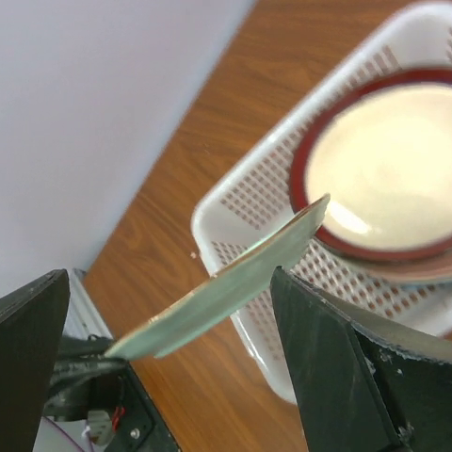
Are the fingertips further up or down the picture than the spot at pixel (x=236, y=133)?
down

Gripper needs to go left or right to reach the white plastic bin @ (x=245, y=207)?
right

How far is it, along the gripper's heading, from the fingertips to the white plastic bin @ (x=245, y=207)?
~10.0 in

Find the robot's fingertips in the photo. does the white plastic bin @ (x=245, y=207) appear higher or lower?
higher

